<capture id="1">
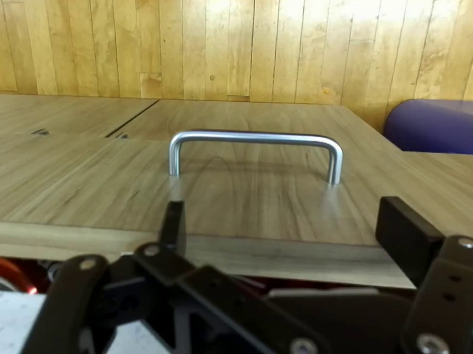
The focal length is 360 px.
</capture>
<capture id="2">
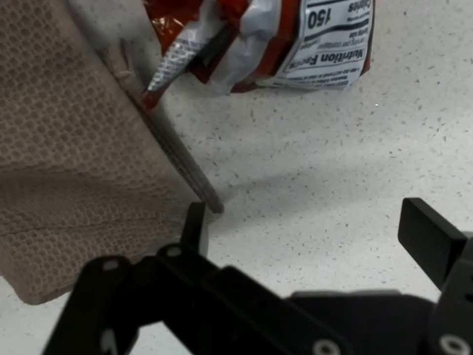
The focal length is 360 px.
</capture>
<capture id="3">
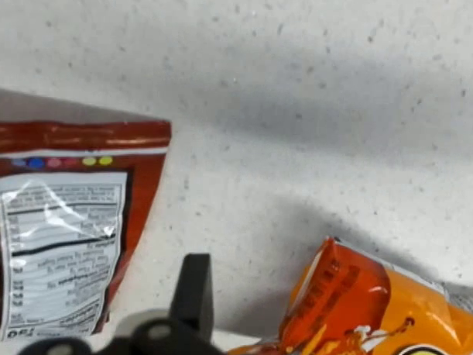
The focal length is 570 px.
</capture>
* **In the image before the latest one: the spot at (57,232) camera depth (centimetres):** 21.6
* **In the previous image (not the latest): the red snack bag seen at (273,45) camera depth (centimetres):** 13.7
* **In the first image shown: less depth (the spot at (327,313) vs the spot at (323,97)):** spot at (327,313)
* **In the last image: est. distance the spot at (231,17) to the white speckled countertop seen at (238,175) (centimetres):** 7.1
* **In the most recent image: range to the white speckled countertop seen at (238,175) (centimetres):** 24.8
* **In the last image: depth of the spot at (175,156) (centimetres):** 24.5
